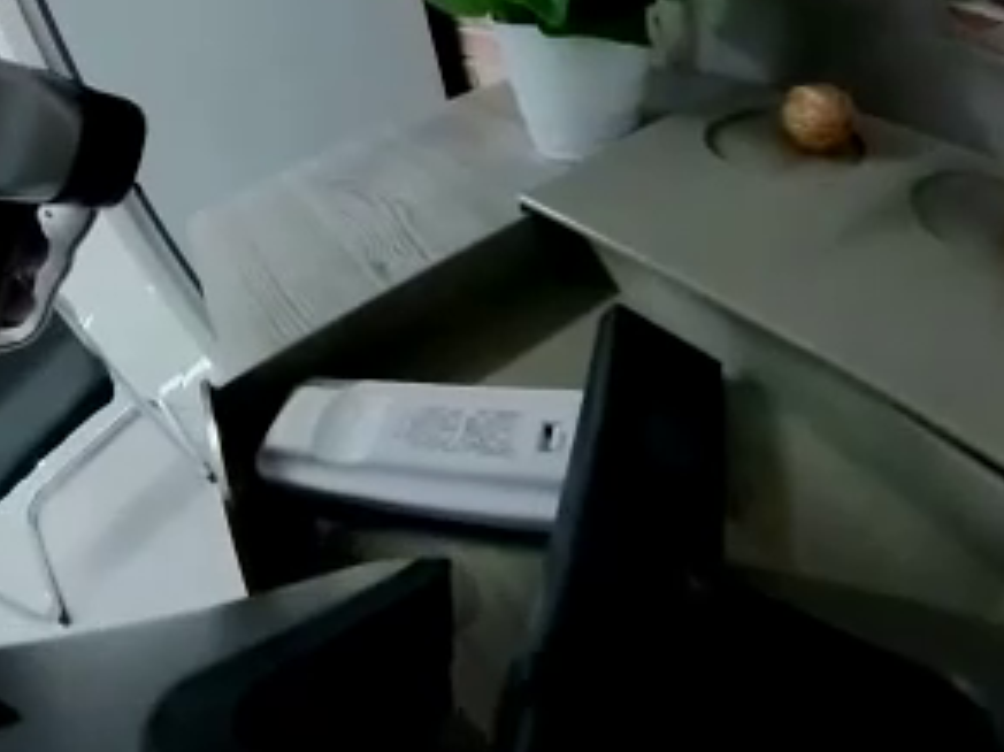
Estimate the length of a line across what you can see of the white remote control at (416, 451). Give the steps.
True span: about 4.8 cm
Endpoints: (405, 519), (428, 383)
Apparent span = sqrt((428 - 405)^2 + (519 - 383)^2) = 138 px
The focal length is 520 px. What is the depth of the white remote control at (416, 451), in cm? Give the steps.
Distance from the camera = focal length * true span / apparent span = 520 * 4.8 / 138 = 18.1 cm
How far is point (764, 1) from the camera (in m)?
0.376
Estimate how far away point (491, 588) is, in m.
0.150
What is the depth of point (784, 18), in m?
0.371
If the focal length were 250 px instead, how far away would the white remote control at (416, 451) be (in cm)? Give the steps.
Distance from the camera = focal length * true span / apparent span = 250 * 4.8 / 138 = 8.7 cm
